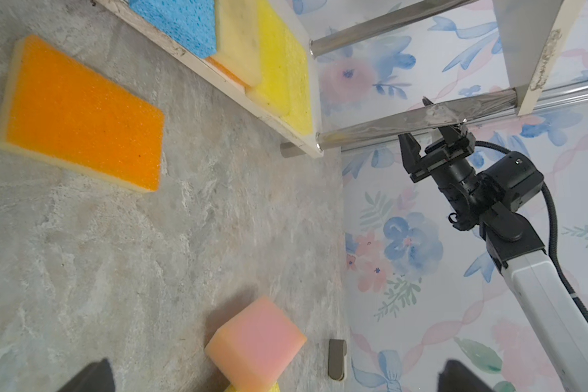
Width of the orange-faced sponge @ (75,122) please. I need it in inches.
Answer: 3 inches
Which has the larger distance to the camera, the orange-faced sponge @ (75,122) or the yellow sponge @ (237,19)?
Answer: The yellow sponge
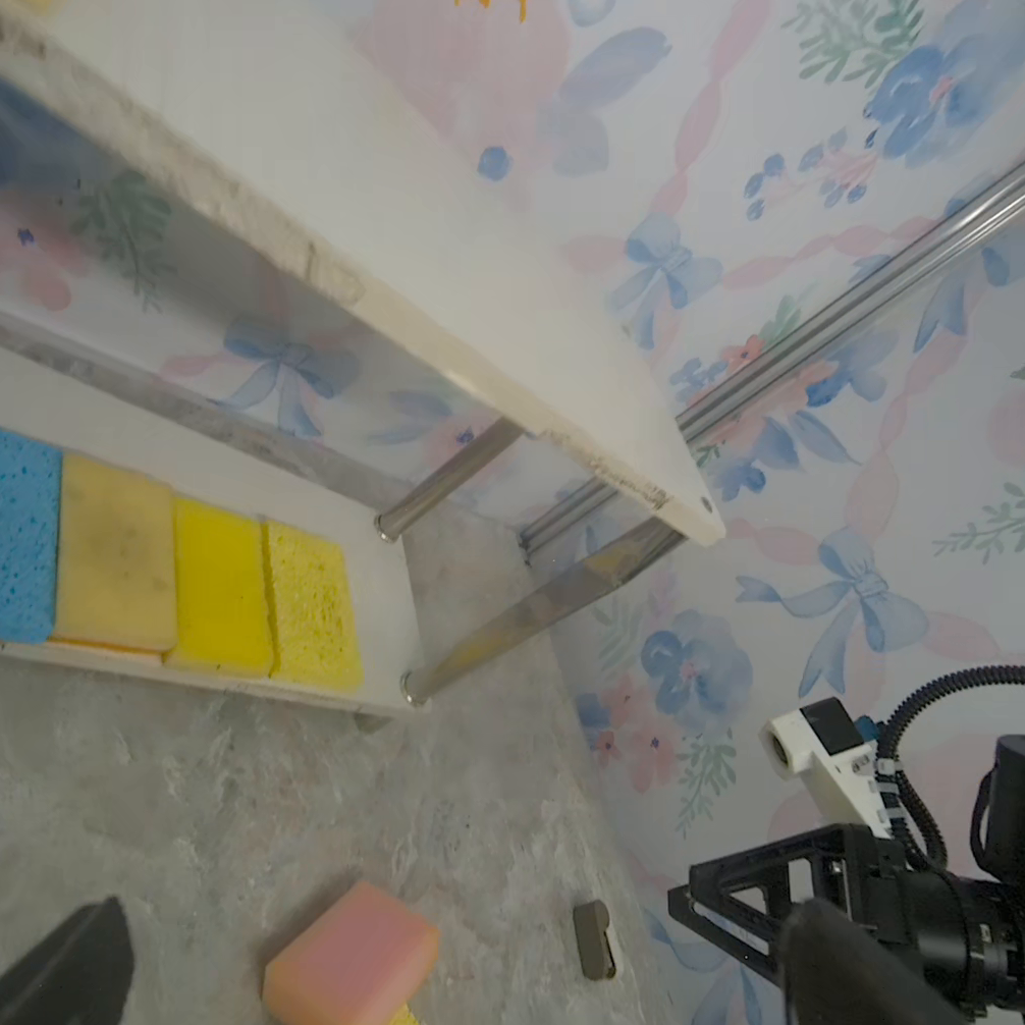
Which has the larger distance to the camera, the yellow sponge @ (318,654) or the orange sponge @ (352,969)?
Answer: The yellow sponge
